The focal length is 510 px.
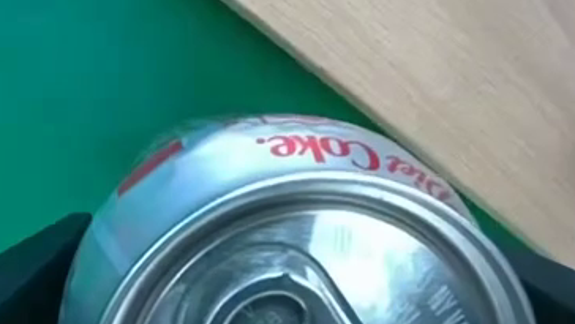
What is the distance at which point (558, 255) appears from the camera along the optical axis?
0.147 metres

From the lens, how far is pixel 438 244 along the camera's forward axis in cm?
7.2

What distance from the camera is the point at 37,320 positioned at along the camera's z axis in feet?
0.243

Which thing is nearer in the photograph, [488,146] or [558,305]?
[558,305]

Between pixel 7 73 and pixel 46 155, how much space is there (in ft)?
0.104

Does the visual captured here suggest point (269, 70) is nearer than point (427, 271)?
No

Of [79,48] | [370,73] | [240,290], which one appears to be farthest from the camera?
[79,48]

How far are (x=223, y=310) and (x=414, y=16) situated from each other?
96 mm

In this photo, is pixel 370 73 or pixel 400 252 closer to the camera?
pixel 400 252

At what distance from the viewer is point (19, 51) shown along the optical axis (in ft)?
0.545

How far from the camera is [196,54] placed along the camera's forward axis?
0.173 meters

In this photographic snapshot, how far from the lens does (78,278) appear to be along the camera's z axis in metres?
0.073

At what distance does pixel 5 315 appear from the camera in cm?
6.5

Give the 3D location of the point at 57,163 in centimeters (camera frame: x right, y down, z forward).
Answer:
(-8.1, 0.1, 17.1)

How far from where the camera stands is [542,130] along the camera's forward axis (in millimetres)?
142

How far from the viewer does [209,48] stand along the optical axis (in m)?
0.173

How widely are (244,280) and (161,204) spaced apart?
0.60 inches

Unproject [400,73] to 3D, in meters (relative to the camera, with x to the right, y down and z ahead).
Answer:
(0.028, -0.023, 0.135)

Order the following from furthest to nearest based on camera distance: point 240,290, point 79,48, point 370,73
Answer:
point 79,48 > point 370,73 > point 240,290

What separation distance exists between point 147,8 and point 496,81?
110 mm

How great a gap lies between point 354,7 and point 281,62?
49 mm

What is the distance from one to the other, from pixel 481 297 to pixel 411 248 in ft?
0.039

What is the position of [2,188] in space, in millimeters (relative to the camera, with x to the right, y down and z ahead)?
(-101, 10, 170)
